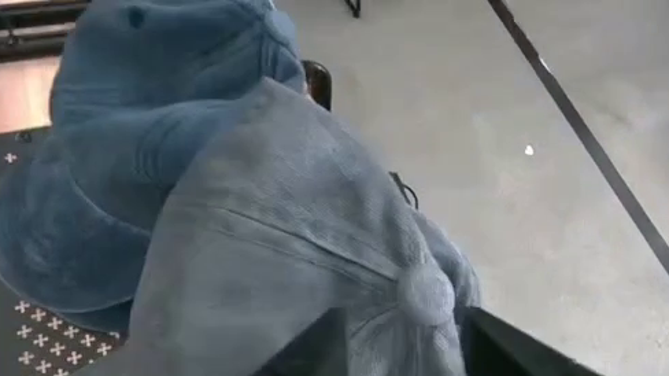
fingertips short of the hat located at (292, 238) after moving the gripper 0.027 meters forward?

no

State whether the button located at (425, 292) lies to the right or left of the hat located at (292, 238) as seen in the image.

right

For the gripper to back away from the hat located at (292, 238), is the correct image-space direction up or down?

down

